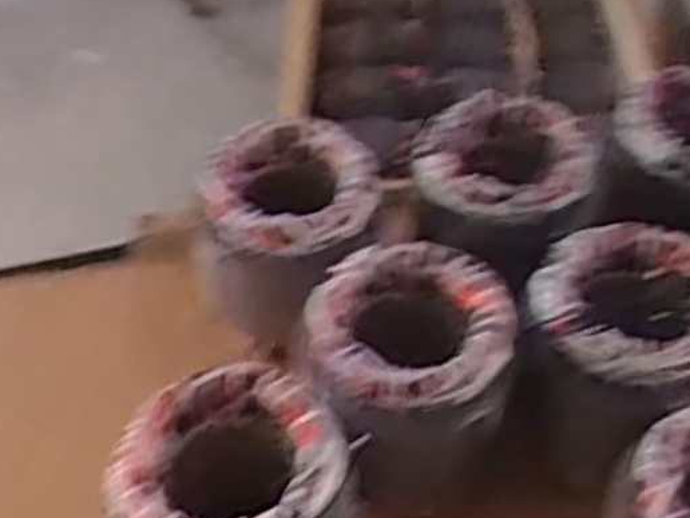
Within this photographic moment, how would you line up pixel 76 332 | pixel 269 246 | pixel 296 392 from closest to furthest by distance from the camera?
1. pixel 296 392
2. pixel 269 246
3. pixel 76 332

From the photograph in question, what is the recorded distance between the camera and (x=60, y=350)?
0.928 metres

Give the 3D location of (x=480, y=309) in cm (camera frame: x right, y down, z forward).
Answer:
(9.3, 3.5, 68.4)

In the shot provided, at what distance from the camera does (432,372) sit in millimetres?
649

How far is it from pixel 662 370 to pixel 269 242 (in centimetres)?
29.5

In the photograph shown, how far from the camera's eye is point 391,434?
2.167 ft

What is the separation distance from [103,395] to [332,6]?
1222 mm

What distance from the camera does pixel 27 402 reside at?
0.932 meters

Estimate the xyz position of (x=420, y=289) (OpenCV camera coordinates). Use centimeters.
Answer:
(5.5, 2.2, 72.3)

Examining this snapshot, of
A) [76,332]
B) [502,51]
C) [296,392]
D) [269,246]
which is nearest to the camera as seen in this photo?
[296,392]

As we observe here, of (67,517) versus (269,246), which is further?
(67,517)

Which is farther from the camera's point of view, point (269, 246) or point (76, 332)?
point (76, 332)

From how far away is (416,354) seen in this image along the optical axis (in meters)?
0.780

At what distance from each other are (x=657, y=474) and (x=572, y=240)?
0.662 ft

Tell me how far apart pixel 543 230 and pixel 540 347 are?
12.5 cm

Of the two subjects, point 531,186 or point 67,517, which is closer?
point 531,186

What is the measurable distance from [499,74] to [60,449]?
1.418 metres

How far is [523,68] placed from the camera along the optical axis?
2098mm

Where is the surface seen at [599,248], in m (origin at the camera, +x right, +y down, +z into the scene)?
(0.189, -0.008, 0.740)

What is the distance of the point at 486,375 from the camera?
653mm

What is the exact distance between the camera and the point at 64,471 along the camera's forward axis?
0.951m

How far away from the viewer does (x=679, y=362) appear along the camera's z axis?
660mm

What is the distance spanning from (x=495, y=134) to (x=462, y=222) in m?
0.135
